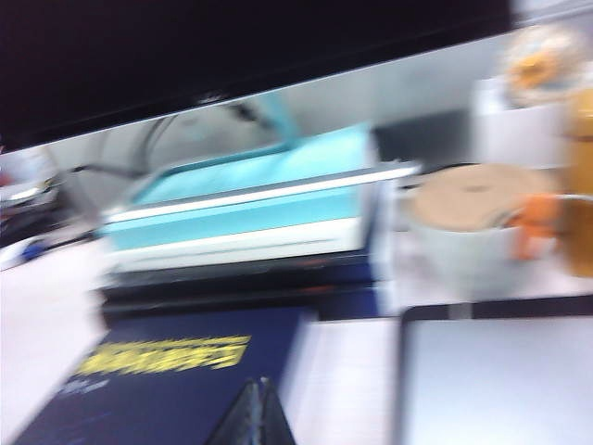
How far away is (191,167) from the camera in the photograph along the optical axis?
1.699 feet

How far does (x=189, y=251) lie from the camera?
0.410 meters

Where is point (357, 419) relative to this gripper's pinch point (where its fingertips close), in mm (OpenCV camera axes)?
(44, 88, 172)

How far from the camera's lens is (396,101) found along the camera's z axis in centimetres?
54.1

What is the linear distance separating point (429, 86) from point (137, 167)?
434 millimetres

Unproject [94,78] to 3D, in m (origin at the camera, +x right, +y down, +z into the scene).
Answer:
(-0.203, -0.140, 0.415)

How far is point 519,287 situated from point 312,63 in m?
0.252

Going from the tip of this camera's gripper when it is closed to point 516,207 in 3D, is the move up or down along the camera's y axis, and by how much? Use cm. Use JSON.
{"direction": "up", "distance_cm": 4.7}

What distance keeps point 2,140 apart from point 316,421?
1.476ft

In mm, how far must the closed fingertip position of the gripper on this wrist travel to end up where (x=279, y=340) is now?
242

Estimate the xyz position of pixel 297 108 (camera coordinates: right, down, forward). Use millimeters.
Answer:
(-5, -153, 569)

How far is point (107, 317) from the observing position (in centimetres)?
42.1

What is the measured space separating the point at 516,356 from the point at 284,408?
0.151 m

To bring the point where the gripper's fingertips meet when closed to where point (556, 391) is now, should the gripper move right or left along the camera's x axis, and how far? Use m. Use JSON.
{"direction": "right", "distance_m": 0.150}

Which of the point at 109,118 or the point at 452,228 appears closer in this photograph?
the point at 452,228

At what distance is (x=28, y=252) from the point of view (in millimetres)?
663

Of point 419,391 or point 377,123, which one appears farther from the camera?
point 377,123

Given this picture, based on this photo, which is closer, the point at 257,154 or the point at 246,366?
the point at 246,366

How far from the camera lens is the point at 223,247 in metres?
0.400

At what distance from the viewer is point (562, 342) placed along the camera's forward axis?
0.859 feet

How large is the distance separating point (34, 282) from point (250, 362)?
1.379 feet

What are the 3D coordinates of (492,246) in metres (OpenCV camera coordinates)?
(0.135, 0.018, 0.300)

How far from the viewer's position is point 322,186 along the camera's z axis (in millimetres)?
371

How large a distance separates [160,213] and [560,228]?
14.30 inches

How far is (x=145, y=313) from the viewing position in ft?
1.331

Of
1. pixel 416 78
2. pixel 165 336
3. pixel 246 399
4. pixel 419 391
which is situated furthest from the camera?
pixel 416 78

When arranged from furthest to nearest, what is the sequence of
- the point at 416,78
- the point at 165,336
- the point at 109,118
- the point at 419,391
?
the point at 416,78 → the point at 109,118 → the point at 165,336 → the point at 419,391
